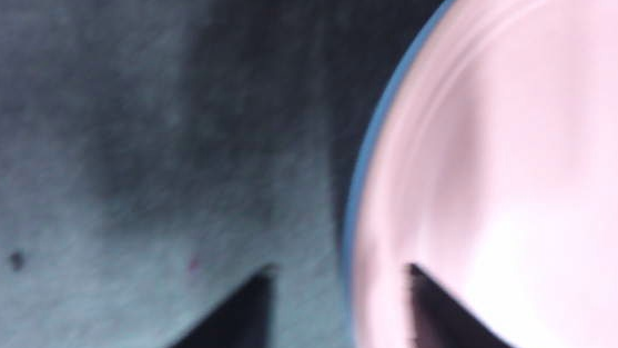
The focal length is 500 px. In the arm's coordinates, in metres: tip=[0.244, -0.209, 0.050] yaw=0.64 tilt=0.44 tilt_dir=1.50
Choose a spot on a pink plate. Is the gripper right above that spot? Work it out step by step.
Pink plate: pixel (533, 171)
Going straight down, the gripper lands at: (316, 255)
Error right in the image ≈ 0.072 m
Error up in the image ≈ 0.024 m
Image right, in the arm's axes = (cos(yaw), sin(yaw)) = (cos(0.64), sin(0.64)) = (0.802, 0.597)
Image up, in the arm's axes = (-sin(yaw), cos(yaw)) = (-0.597, 0.802)
Move = error right · image right + error up · image up = 0.072 · (0.802, 0.597) + 0.024 · (-0.597, 0.802) = (0.043, 0.062) m
Target = tip + move = (0.244, -0.209) + (0.043, 0.062) = (0.287, -0.147) m
Distance to move = √(0.043² + 0.062²) = 0.075 m
Lined up (within 0.02 m)? 0.075 ≥ 0.02, so no
